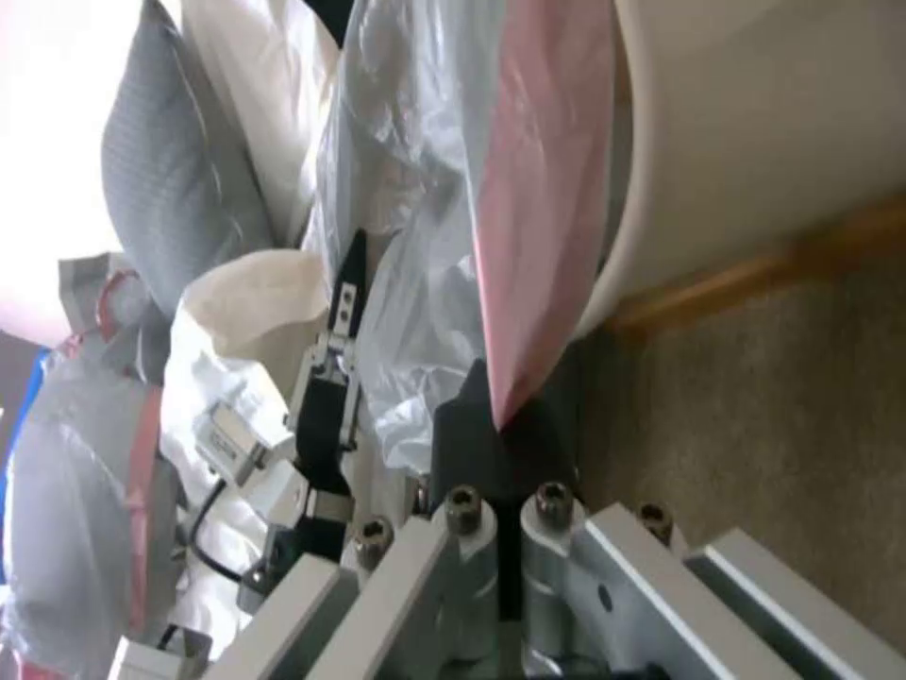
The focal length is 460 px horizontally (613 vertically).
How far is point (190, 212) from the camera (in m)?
0.627
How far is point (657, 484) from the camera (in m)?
0.674
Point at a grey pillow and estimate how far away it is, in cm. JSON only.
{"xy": [180, 190], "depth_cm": 62.5}
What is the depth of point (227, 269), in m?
0.449
